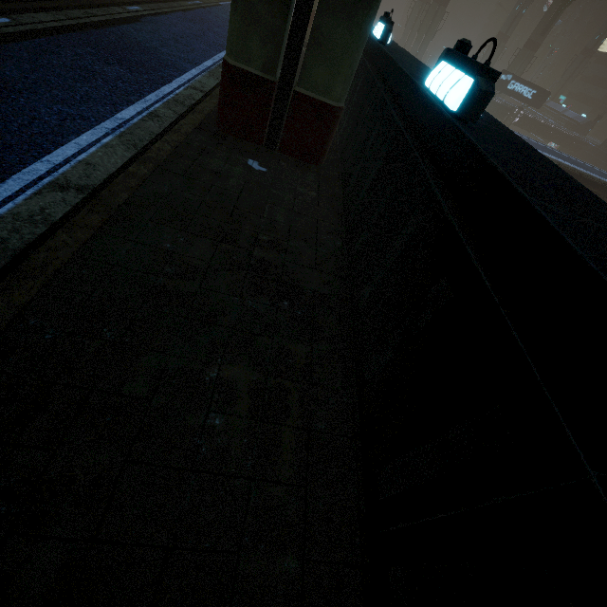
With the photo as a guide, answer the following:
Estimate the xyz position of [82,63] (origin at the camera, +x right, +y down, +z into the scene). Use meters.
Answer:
(-4.32, -4.69, 5.93)

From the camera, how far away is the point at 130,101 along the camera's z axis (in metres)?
5.50

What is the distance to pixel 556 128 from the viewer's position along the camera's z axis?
4431cm

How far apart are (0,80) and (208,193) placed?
367cm

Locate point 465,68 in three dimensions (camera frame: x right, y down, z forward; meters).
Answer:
(1.50, -2.18, 2.81)

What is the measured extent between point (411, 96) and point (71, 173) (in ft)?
14.4

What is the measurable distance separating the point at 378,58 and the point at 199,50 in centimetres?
613

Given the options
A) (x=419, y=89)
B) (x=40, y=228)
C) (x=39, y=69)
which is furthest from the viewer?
(x=39, y=69)

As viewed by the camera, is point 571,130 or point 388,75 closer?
point 388,75

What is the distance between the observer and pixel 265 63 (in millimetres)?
5062

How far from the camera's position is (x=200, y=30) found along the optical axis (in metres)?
11.1

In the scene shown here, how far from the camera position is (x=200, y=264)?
133 inches

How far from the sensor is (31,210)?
10.3 ft

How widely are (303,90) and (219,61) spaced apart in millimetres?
5897

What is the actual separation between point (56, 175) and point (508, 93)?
5356 cm

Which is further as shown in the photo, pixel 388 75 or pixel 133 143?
pixel 388 75

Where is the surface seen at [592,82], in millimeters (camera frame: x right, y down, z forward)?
(58759, -45058, 61750)

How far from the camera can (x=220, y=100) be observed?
5.59 metres

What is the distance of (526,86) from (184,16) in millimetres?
46231

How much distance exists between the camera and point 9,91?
4.45m

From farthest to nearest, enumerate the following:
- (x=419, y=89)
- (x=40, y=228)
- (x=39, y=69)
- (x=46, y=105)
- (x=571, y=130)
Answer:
(x=571, y=130) → (x=39, y=69) → (x=46, y=105) → (x=419, y=89) → (x=40, y=228)

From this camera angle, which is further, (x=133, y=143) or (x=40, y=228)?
(x=133, y=143)

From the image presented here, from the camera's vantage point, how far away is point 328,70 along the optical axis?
509 cm
